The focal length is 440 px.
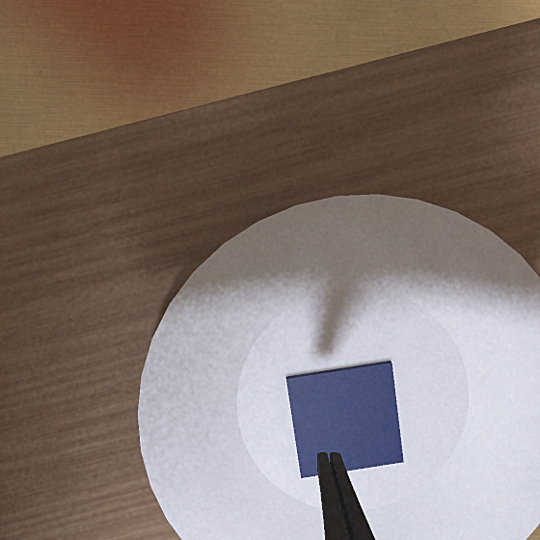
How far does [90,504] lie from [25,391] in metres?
0.07

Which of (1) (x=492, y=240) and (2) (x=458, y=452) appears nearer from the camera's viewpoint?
(1) (x=492, y=240)

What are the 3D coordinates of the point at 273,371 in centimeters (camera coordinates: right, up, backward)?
(0.2, -5.3, -22.8)

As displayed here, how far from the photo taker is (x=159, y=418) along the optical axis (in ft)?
0.70

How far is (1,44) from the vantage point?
21.0 cm

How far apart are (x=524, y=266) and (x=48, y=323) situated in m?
0.23

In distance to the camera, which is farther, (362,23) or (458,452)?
(458,452)

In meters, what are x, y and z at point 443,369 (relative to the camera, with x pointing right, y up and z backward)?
(0.090, -0.052, -0.231)

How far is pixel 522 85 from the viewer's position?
219 millimetres

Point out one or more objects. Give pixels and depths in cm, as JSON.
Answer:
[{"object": "plate", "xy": [340, 316], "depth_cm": 22.6}, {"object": "tile", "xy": [346, 417], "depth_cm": 22.9}]

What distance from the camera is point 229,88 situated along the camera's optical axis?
0.706ft

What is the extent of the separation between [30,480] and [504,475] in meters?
0.25

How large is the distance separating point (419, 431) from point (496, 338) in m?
0.06

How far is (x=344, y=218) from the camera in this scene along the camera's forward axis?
20.4 centimetres

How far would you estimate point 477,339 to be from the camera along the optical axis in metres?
0.23

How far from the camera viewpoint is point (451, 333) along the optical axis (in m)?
0.23

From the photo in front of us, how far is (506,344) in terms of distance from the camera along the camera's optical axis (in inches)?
8.72
